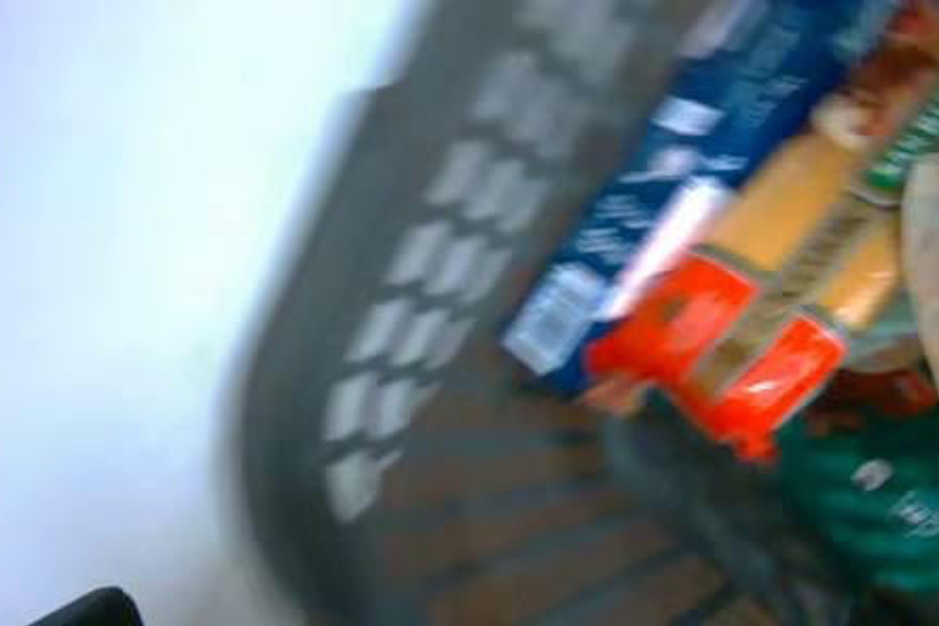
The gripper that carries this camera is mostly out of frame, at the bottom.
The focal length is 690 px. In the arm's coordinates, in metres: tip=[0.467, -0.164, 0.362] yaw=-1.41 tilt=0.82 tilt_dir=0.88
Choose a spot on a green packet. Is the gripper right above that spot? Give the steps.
Green packet: at (912, 476)
Where the gripper would land: (850, 519)
Error right in the picture ≈ 0.026 m
Error up in the picture ≈ 0.019 m
Picture right, in the arm's axes = (cos(yaw), sin(yaw)) = (cos(-1.41), sin(-1.41)) = (0.160, -0.987)
Picture up, in the arm's axes = (-sin(yaw), cos(yaw)) = (0.987, 0.160)
Move = error right × picture right + error up × picture up = 0.026 × (0.160, -0.987) + 0.019 × (0.987, 0.160) = (0.023, -0.023) m
New position = tip + move = (0.467, -0.164) + (0.023, -0.023) = (0.490, -0.187) m
Distance to move = √(0.023² + (-0.023)²) = 0.033 m
Lined up (within 0.02 m)? 0.033 ≥ 0.02, so no
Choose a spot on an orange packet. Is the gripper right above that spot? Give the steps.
Orange packet: at (766, 318)
Where the gripper would land: (850, 519)
Error right in the picture ≈ -0.014 m
Error up in the picture ≈ 0.081 m
Picture right, in the arm's axes = (cos(yaw), sin(yaw)) = (cos(-1.41), sin(-1.41)) = (0.160, -0.987)
Picture up, in the arm's axes = (-sin(yaw), cos(yaw)) = (0.987, 0.160)
Move = error right × picture right + error up × picture up = -0.014 × (0.160, -0.987) + 0.081 × (0.987, 0.160) = (0.078, 0.027) m
New position = tip + move = (0.467, -0.164) + (0.078, 0.027) = (0.545, -0.137) m
Distance to move = √(0.078² + 0.027²) = 0.083 m
Lined up (within 0.02 m)? 0.083 ≥ 0.02, so no
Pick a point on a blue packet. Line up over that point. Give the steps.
Blue packet: at (682, 172)
Where the gripper would land: (850, 519)
Error right in the picture ≈ -0.051 m
Error up in the picture ≈ 0.155 m
Picture right, in the arm's axes = (cos(yaw), sin(yaw)) = (cos(-1.41), sin(-1.41)) = (0.160, -0.987)
Picture up, in the arm's axes = (-sin(yaw), cos(yaw)) = (0.987, 0.160)
Move = error right × picture right + error up × picture up = -0.051 × (0.160, -0.987) + 0.155 × (0.987, 0.160) = (0.145, 0.075) m
New position = tip + move = (0.467, -0.164) + (0.145, 0.075) = (0.612, -0.089) m
Distance to move = √(0.145² + 0.075²) = 0.163 m
Lined up already (within 0.02 m)? 0.163 ≥ 0.02, so no
